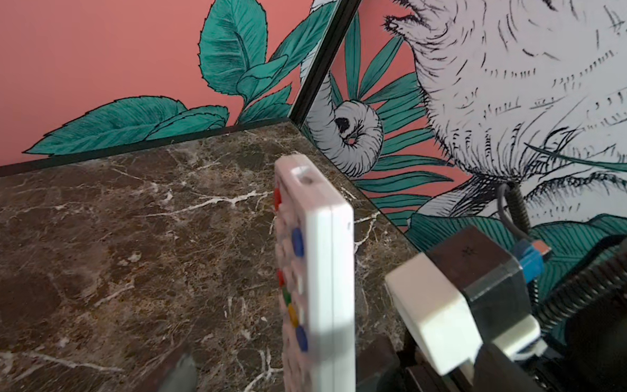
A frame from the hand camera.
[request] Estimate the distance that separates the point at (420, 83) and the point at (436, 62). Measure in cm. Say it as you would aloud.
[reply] five centimetres
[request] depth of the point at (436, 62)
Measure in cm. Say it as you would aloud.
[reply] sixty-seven centimetres
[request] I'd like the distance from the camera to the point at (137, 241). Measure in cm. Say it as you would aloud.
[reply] forty-eight centimetres
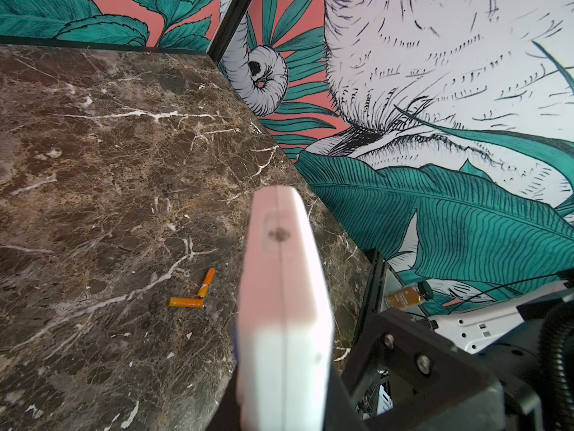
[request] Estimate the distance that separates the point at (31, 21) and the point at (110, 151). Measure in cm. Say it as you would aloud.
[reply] twenty-three centimetres
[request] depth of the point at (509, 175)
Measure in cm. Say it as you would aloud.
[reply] fifty-three centimetres
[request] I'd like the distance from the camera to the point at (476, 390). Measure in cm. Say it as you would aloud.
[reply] ten centimetres
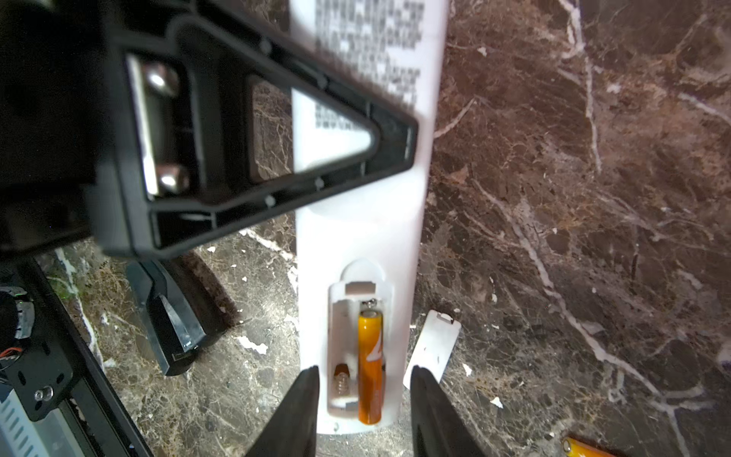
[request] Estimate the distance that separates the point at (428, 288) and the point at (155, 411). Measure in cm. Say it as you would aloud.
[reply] twenty-eight centimetres
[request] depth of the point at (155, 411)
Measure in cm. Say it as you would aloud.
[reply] twenty-four centimetres
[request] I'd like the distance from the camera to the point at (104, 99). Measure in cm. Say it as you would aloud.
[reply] five centimetres
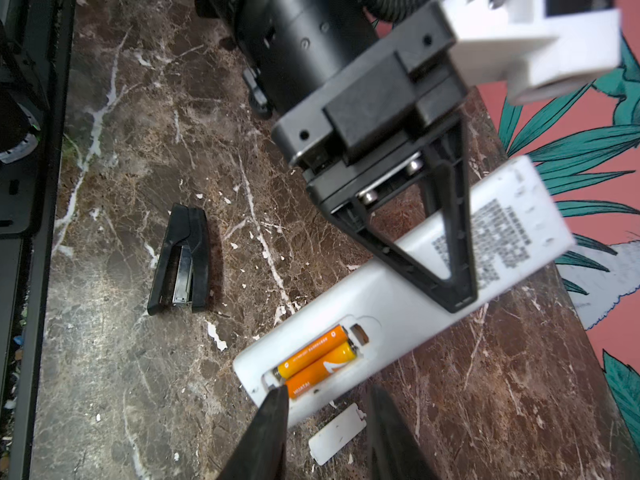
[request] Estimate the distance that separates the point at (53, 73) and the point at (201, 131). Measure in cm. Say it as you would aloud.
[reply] sixteen centimetres
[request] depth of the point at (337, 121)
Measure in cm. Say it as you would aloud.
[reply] nine centimetres
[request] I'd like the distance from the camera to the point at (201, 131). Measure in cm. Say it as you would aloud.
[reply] thirty-five centimetres
